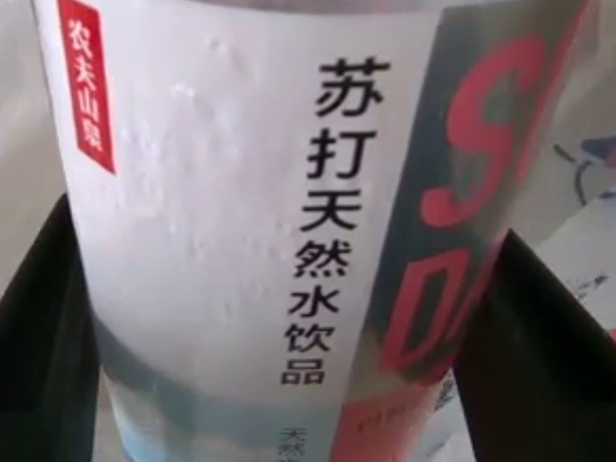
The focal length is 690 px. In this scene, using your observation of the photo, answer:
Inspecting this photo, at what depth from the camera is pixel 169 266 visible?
0.260ft

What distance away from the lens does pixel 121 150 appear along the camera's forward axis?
7.0cm

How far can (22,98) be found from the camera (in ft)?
0.717

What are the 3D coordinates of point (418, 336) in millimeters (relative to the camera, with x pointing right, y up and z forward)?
(14, -13, 89)

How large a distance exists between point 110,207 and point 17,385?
29 mm

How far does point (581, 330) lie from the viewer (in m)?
0.097

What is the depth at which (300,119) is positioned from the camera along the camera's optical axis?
0.064 meters

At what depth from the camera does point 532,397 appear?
0.091 meters

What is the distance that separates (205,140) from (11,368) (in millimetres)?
46

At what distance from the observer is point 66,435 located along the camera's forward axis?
0.269 ft

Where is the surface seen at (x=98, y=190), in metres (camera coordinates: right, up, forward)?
(-0.024, 0.005, 0.077)

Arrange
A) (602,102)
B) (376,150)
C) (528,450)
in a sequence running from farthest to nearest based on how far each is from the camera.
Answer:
(602,102) → (528,450) → (376,150)

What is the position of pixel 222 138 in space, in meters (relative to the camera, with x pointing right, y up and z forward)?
(-0.008, 0.009, 0.065)

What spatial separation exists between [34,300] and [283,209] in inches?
1.85

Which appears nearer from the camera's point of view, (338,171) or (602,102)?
(338,171)

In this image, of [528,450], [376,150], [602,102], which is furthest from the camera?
[602,102]

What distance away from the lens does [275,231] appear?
7.3cm

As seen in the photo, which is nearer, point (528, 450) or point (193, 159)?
point (193, 159)

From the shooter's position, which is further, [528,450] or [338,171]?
[528,450]

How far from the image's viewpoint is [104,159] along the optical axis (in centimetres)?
7.3

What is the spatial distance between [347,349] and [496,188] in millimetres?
26

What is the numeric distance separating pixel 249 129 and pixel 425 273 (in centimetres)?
2.9

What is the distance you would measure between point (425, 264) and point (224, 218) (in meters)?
0.024
